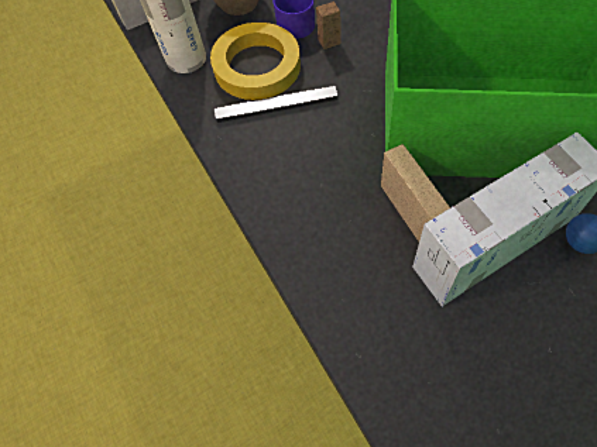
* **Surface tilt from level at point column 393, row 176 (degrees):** 89
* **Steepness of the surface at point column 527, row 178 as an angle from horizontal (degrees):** 0
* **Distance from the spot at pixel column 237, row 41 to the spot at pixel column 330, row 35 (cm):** 12.5
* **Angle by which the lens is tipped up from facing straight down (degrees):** 26
